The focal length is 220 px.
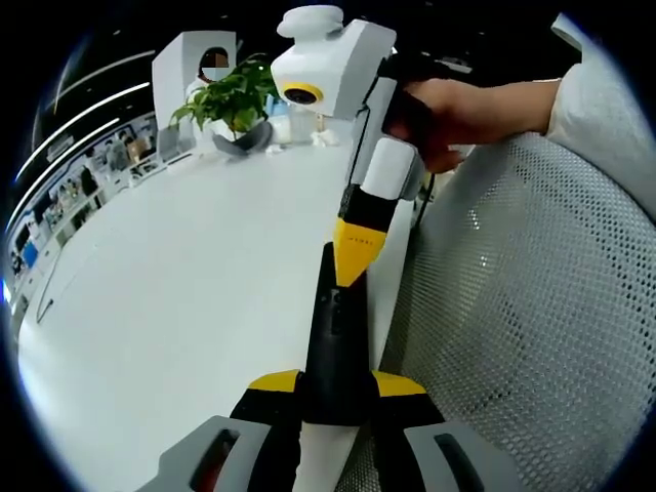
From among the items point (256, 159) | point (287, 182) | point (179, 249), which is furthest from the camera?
point (256, 159)

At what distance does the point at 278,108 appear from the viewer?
48.1 cm

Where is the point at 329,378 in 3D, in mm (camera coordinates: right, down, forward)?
(-5, 59, 102)

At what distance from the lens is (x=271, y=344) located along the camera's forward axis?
141 millimetres

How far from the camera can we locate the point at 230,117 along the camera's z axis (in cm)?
46.0

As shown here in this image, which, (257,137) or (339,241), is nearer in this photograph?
(339,241)

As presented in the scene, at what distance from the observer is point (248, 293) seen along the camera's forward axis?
174 mm

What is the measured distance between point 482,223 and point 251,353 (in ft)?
0.619

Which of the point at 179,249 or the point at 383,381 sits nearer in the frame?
the point at 383,381

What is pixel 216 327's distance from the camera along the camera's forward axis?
148 mm

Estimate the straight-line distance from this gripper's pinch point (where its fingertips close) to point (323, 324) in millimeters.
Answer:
17

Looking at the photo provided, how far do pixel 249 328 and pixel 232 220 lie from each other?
17.0 centimetres

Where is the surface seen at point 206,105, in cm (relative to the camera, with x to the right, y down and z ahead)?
(-38.2, -45.8, 40.4)

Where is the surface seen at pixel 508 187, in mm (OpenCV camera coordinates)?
(116, -53, 108)

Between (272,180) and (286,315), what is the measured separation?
0.919 feet

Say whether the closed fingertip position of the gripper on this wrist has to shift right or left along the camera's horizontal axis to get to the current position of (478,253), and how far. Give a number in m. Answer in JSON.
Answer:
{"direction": "right", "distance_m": 0.098}

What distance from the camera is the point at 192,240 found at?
23.2cm

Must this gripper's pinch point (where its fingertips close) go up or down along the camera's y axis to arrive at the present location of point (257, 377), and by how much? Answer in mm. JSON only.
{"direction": "down", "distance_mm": 24}

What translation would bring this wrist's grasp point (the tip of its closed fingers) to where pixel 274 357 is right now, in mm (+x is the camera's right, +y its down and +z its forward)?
(-42, 13, 10)

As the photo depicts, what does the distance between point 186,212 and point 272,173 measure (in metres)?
0.180

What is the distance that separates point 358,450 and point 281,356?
8.0 cm

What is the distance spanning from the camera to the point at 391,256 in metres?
0.206

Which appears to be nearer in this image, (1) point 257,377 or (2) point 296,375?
(2) point 296,375

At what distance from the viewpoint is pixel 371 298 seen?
6.69 inches

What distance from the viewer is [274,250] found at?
0.213 metres

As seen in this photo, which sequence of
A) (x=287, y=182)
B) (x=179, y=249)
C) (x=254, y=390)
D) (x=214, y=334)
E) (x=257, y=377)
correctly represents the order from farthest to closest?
(x=287, y=182), (x=179, y=249), (x=214, y=334), (x=257, y=377), (x=254, y=390)

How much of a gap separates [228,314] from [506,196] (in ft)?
0.747
